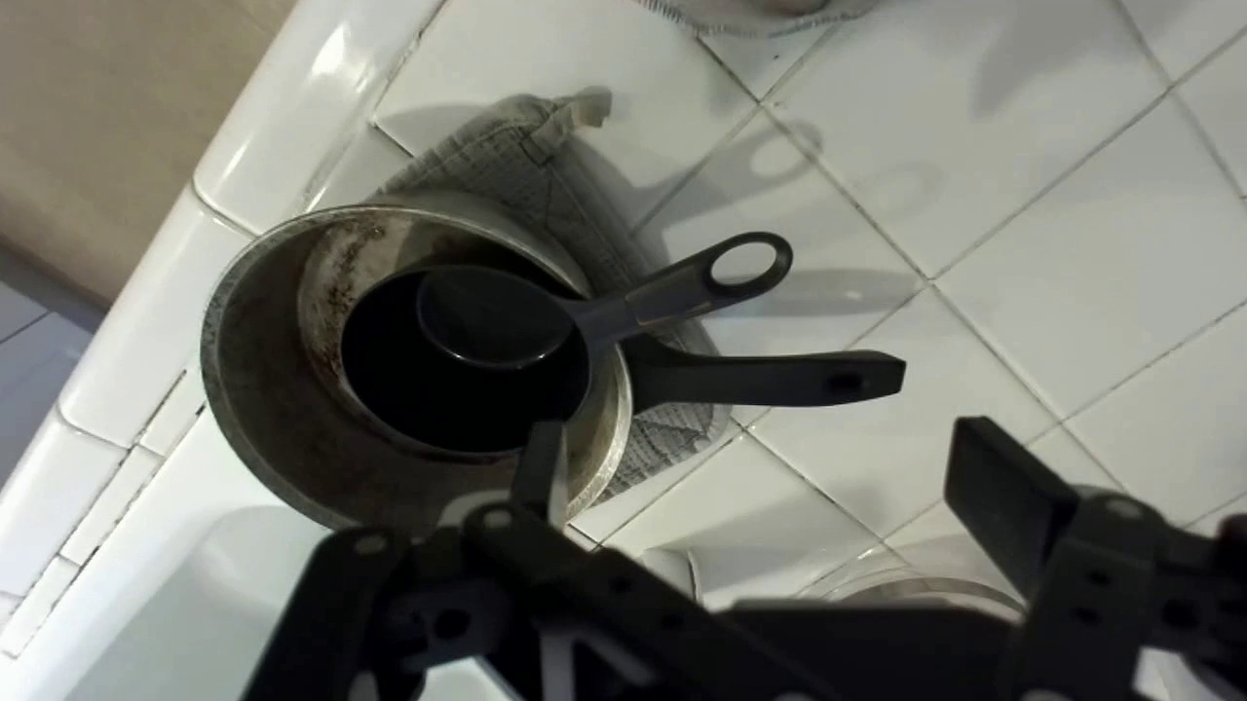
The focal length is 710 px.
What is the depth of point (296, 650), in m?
0.09
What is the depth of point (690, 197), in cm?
30.8
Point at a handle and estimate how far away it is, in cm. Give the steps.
Position in the image: (850, 376)
Edge pixels: (630, 374), (905, 365)
Size in pixels = √((905 − 630)² + (374 − 365)²) = 275 px
Physical size ≈ 10.9 cm
Depth = focal length × physical size ÷ size in pixels = 710 × 10.9 ÷ 275 = 28.1 cm
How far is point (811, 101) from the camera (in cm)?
28.6
